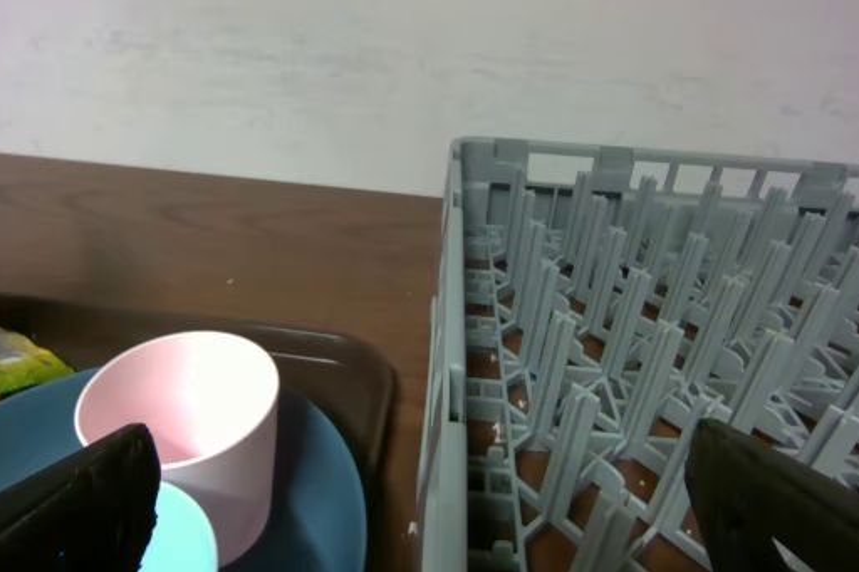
Along the tool axis, the plate at (17,438) sits beyond the tool tip by 122mm.
Measured against the claw, the plate at (17,438) lies left.
